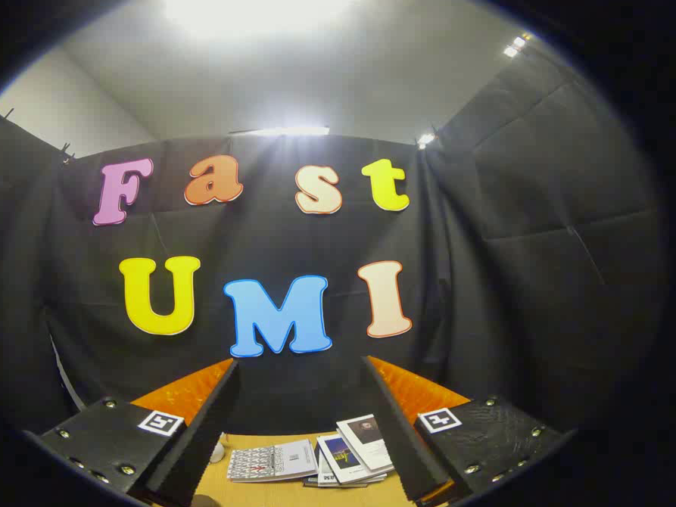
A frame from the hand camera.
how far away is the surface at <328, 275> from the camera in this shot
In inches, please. About 33 in.
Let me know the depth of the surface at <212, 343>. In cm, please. About 69 cm.
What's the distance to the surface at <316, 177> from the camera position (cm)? About 91 cm.
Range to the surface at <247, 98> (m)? About 1.93 m.
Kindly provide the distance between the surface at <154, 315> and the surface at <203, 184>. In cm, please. About 58 cm.
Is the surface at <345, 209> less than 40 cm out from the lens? No.
